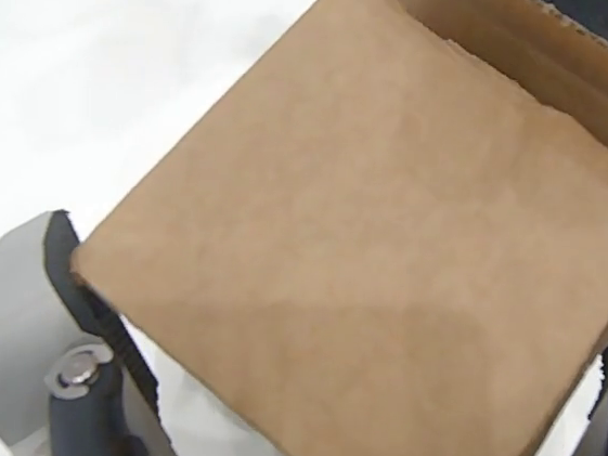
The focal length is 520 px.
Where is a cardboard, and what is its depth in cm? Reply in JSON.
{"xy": [402, 234], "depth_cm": 9.5}
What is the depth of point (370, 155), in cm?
10.0
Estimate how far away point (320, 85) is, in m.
0.106
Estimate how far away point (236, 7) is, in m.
0.215
